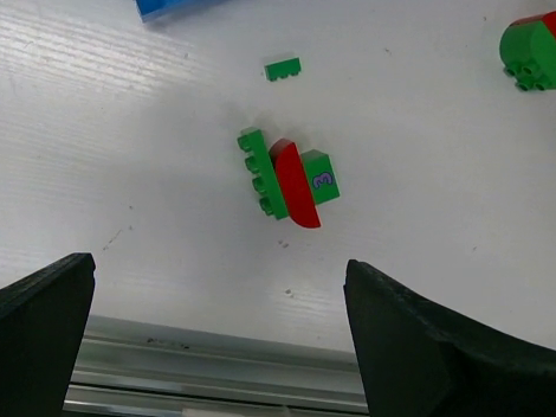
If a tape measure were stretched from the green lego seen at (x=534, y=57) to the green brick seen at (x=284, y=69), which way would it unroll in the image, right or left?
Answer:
left
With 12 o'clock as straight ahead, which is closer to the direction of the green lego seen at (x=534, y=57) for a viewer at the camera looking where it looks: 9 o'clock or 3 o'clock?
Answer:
3 o'clock
